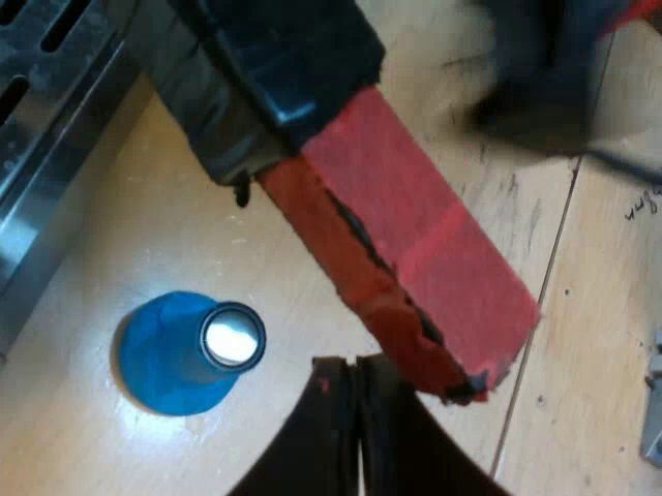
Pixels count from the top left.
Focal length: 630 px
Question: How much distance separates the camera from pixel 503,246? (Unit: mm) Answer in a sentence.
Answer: In camera coordinates, pixel 503,246 has a depth of 365 mm.

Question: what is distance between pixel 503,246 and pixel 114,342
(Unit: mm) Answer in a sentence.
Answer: The estimated distance from pixel 114,342 to pixel 503,246 is 221 mm.

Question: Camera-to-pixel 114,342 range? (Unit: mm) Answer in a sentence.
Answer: Pixel 114,342 lies at roughly 250 mm from the camera.

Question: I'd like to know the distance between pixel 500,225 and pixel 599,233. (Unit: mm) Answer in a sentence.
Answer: The real-world distance between pixel 500,225 and pixel 599,233 is approximately 84 mm.

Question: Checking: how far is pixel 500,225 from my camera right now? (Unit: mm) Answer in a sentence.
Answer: The estimated depth of pixel 500,225 from the camera is 367 mm.

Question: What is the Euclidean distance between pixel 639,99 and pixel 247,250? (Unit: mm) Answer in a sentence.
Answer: The straight-line distance between pixel 639,99 and pixel 247,250 is 333 mm.

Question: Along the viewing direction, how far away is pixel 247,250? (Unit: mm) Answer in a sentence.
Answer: The distance between the camera and pixel 247,250 comes out to 287 mm.

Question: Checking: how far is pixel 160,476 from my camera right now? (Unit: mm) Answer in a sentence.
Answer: Pixel 160,476 is at a depth of 248 mm.

